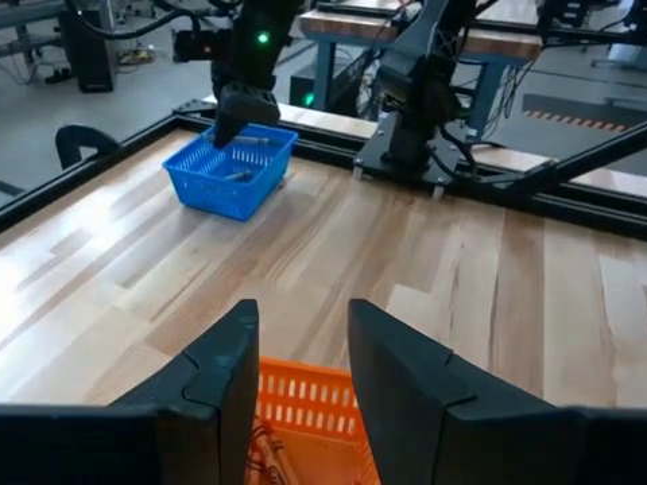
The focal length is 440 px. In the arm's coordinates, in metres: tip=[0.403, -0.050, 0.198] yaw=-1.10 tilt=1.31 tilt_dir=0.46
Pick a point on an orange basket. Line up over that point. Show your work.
Orange basket: at (309, 403)
Going straight down, the gripper lands: below the image
Offset right in the image ≈ 0.021 m
Offset up in the image ≈ 0.099 m
Image right, in the arm's axes = (cos(yaw), sin(yaw)) = (cos(-1.10), sin(-1.10)) = (0.454, -0.891)
Image up, in the arm's axes = (-sin(yaw), cos(yaw)) = (0.891, 0.454)
Move = offset right × image right + offset up × image up = 0.021 × (0.454, -0.891) + 0.099 × (0.891, 0.454) = (0.098, 0.026) m
Goal = tip + move = (0.403, -0.050) + (0.098, 0.026) = (0.501, -0.024) m
Length of the move = √(0.098² + 0.026²) = 0.101 m
Lined up before the move (within 0.02 m)? 0.101 ≥ 0.02, so no
